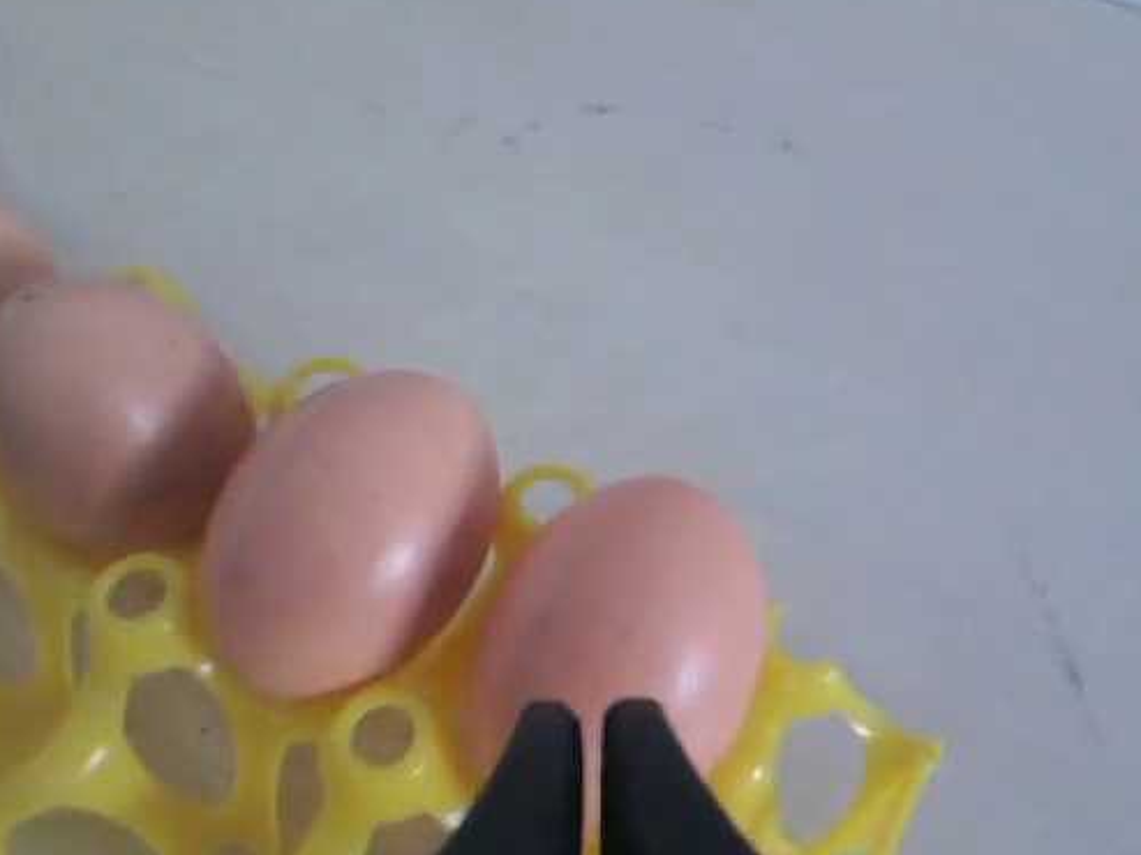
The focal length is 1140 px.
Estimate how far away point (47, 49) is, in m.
0.332
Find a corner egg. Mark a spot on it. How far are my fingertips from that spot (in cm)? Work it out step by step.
Where the fingertips would meet: at (598, 779), depth ≈ 12.0 cm
Corner egg: at (636, 595), depth ≈ 16.2 cm
Forward = object depth - fingertip depth = 16.2 - 12.0 = 4.2 cm
Right of the fingertips ≈ 0.5 cm
Down from the fingertips ≈ -1.5 cm
Distance = sqrt(forward^2 + right^2 + down^2) = sqrt(4.2^2 + 0.5^2 + (-1.5)^2) = 4.5 cm
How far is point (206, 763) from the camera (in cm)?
20.8
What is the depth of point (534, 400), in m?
0.269
